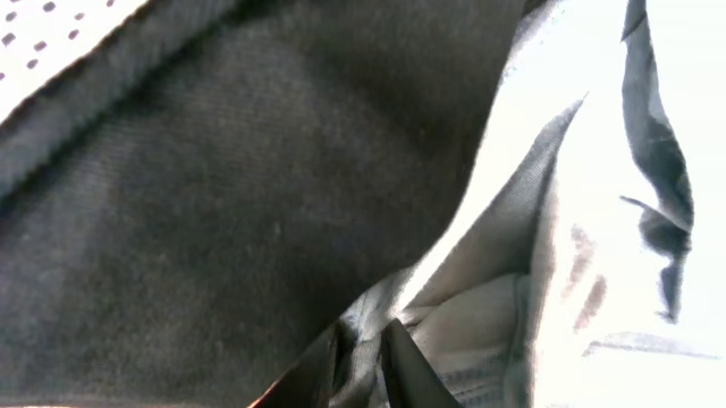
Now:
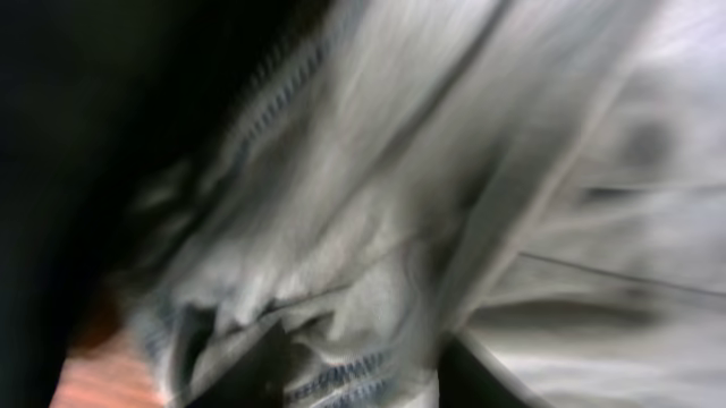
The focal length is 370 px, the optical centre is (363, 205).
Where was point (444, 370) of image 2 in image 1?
on the gripper
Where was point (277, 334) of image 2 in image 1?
on the gripper
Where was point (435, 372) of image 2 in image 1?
on the gripper
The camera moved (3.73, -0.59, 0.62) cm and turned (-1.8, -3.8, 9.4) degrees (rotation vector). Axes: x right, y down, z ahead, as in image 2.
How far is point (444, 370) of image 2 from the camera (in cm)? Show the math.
In image 1: it moves with the camera, so can't triangulate
Estimated depth: about 7.3 cm
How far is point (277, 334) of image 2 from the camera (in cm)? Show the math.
In image 1: it moves with the camera, so can't triangulate
Estimated depth: about 8.1 cm
